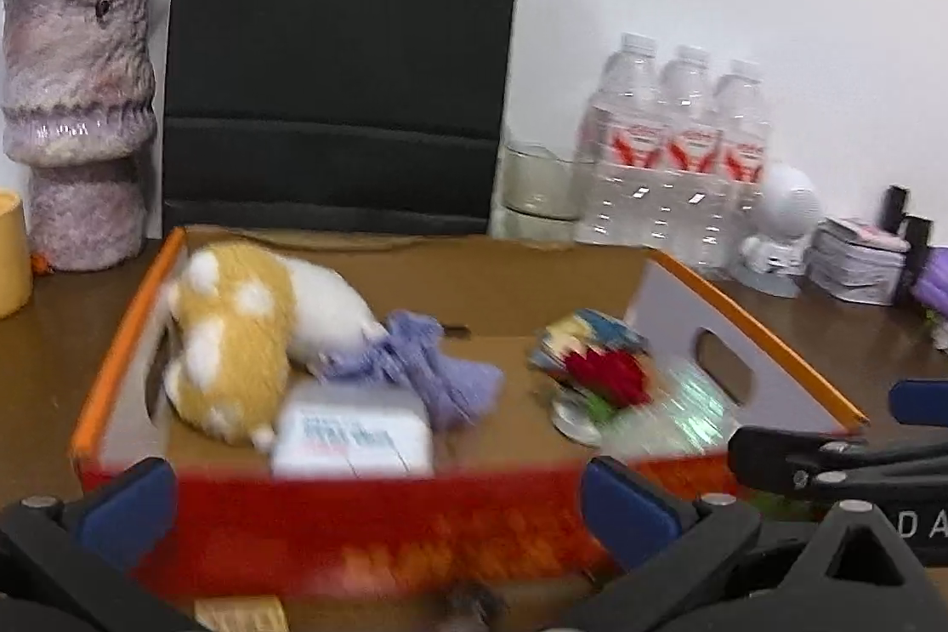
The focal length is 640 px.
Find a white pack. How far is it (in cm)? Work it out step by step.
Position in the image: (354, 439)
Edge pixels: (275, 429), (431, 429)
Span in the image = 431 - 275 = 156 px
Actual span ≈ 6.5 cm
Depth = focal length * actual span / span in the image = 640 * 6.5 / 156 = 26.7 cm
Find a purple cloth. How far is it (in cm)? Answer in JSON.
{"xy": [426, 375], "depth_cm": 28.6}
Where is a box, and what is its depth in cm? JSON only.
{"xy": [383, 528], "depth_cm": 20.5}
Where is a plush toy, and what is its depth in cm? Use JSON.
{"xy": [247, 341], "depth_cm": 29.9}
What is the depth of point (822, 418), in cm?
25.6
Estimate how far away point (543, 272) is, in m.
0.425
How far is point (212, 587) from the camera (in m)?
0.212
